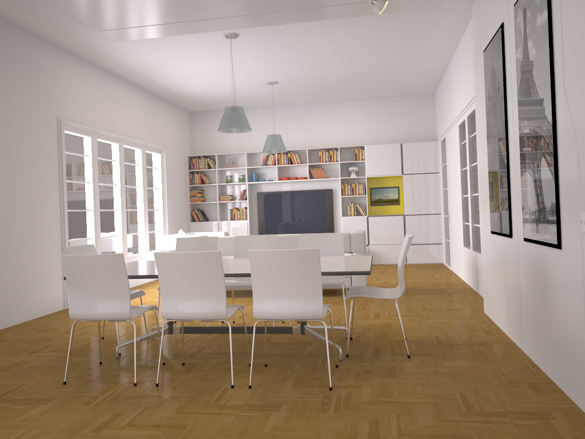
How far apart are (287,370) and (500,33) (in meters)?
3.23

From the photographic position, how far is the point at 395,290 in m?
4.31

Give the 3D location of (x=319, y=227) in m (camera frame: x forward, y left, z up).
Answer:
(10.86, -0.57, -0.41)

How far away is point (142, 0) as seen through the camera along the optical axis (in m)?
5.04

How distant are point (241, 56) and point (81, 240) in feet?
11.6

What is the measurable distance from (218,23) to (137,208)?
423cm

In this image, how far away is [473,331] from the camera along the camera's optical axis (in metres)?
4.67

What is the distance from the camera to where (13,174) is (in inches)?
229

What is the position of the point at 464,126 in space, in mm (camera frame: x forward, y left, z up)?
(7481, -2536, 1214)

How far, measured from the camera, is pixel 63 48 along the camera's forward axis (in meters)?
6.87

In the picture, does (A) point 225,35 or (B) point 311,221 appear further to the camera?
(B) point 311,221

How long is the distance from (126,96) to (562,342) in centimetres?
755

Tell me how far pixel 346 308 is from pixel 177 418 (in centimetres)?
329

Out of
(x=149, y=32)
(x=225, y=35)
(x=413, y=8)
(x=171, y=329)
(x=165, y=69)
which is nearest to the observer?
(x=171, y=329)

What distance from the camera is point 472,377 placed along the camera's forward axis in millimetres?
3420

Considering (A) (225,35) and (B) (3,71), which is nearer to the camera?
(B) (3,71)

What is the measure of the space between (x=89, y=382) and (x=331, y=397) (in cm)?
177

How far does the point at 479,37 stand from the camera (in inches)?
203

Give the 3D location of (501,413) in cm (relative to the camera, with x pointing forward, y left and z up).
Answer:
(281, -116, -114)

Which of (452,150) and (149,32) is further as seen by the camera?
(452,150)

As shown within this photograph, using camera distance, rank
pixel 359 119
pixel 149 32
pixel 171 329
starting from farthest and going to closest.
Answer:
pixel 359 119, pixel 149 32, pixel 171 329

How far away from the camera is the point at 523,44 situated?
3579 mm

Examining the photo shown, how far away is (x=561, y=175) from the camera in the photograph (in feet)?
9.83
